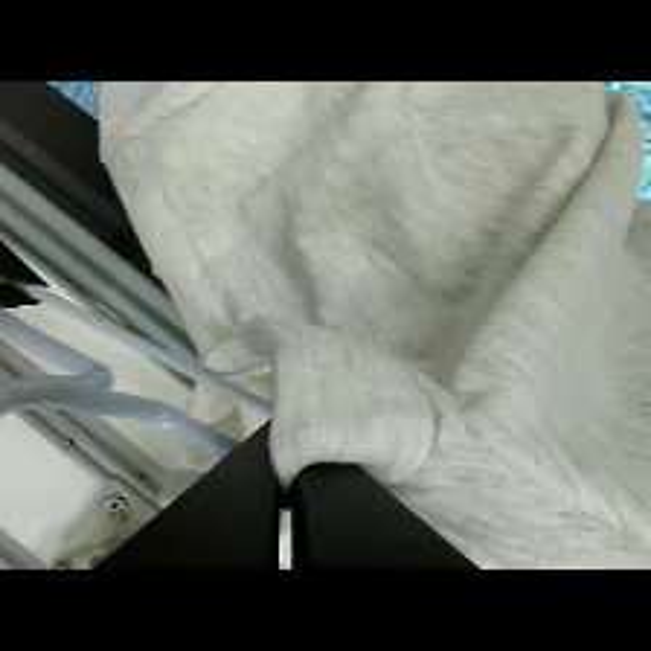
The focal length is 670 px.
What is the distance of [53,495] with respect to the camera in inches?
20.95

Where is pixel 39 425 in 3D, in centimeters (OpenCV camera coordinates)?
(-18.9, 5.0, 51.9)

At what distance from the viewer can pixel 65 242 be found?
19.08 inches

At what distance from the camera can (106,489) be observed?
511 mm

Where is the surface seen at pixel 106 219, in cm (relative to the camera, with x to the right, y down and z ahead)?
(-12.6, -10.1, 47.4)

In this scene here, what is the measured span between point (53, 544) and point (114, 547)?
61mm

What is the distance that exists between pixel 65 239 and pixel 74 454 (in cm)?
16.4

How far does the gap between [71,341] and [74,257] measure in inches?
2.60

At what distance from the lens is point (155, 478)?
1.645ft

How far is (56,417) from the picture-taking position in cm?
51.6

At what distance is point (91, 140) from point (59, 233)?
7.0 centimetres

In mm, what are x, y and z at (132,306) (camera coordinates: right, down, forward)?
(-108, -39, 479)

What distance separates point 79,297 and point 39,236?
53 millimetres

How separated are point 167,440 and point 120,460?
0.135ft

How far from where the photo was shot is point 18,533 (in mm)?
548

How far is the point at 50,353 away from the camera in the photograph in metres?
0.516

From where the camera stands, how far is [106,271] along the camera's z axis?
18.93 inches

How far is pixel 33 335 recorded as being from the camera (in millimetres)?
517
